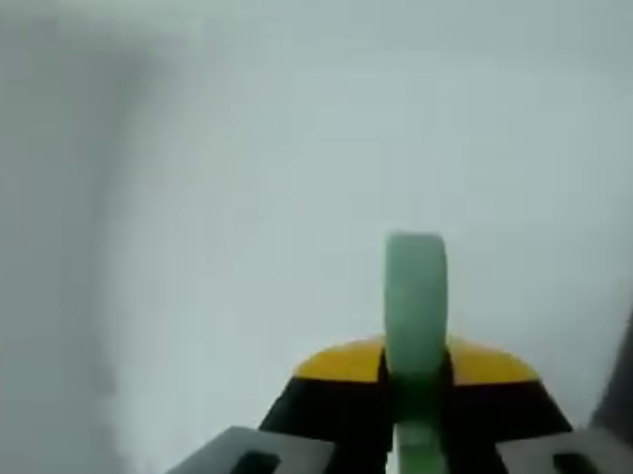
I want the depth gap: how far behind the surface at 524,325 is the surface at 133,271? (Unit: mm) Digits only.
706
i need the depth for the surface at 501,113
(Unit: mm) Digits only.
591
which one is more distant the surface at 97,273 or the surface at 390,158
surface at 97,273
